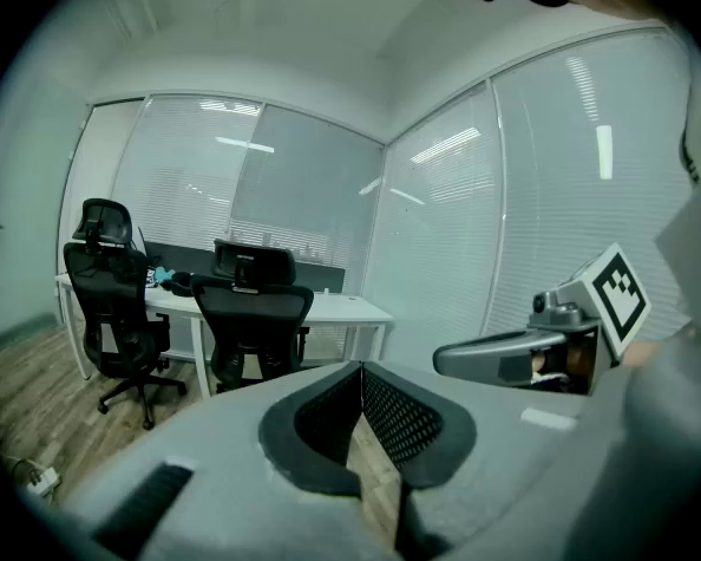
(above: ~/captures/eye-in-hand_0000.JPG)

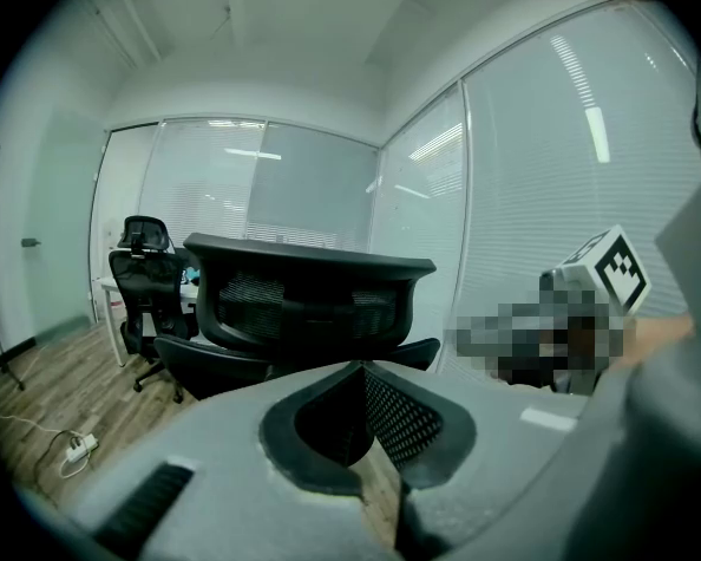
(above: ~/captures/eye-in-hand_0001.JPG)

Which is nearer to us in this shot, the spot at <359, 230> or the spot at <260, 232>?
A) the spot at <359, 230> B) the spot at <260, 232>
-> B)
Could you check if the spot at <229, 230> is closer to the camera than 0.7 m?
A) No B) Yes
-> A)
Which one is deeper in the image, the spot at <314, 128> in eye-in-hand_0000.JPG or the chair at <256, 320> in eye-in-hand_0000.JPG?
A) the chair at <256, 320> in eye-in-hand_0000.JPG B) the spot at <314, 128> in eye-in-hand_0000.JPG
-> B)
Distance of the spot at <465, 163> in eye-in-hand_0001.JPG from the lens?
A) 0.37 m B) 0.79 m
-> B)
